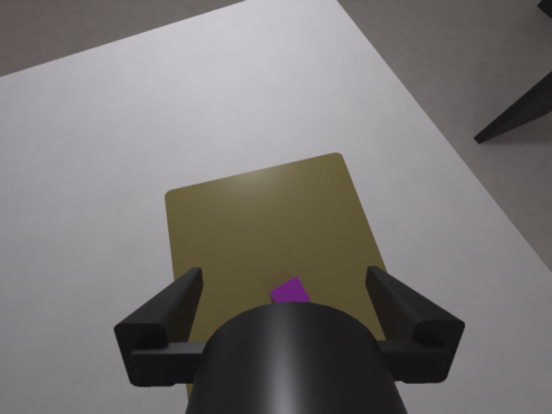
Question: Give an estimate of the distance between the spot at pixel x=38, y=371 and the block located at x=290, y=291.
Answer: That's roughly 41.8 centimetres.

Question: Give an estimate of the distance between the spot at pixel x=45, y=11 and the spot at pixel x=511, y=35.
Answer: That's roughly 308.9 centimetres.

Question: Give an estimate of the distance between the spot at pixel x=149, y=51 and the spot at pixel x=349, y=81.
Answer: That's roughly 49.1 centimetres.

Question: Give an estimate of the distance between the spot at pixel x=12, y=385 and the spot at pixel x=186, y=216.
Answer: That's roughly 36.6 centimetres.

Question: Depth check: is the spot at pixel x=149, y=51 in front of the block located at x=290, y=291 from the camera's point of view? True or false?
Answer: false

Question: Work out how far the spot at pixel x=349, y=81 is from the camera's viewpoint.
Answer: About 61.5 centimetres.

